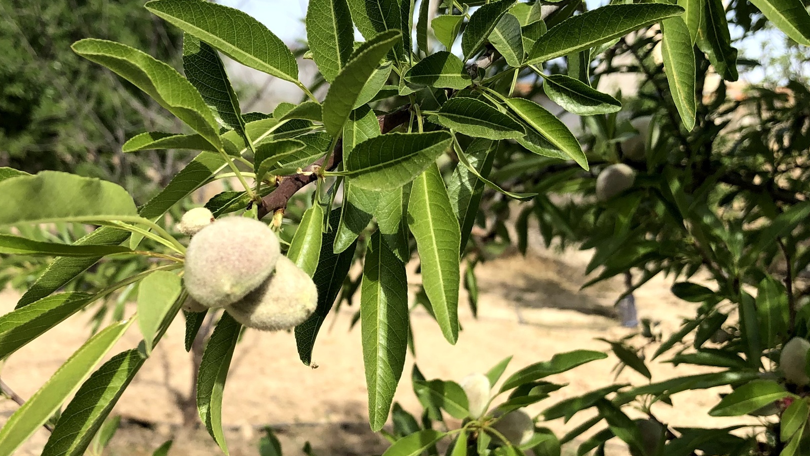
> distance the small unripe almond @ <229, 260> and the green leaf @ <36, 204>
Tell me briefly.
roughly 0.060 m
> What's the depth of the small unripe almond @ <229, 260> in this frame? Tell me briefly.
Approximately 0.334 m.
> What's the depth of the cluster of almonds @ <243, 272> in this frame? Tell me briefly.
That's 0.337 m.
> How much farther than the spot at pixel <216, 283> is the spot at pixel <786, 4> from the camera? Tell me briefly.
0.127 m, approximately.
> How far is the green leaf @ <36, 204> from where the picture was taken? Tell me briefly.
Roughly 0.297 m.
